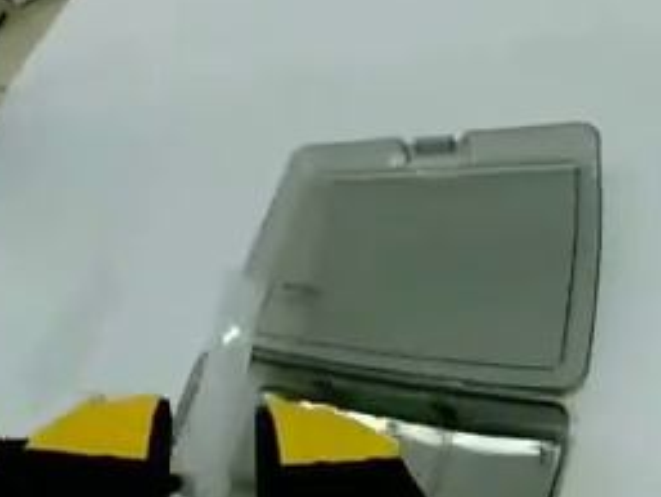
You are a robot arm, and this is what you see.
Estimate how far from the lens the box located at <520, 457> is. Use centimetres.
The box located at <520, 457> sits about 20.0 cm away.
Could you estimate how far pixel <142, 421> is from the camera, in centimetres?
Depth: 9.1 cm.
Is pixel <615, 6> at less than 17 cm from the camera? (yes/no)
no
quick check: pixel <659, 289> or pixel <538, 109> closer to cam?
Pixel <659, 289> is closest.
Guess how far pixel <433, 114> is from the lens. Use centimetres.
30.2 cm.
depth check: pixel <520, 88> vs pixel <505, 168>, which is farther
That's pixel <520, 88>.
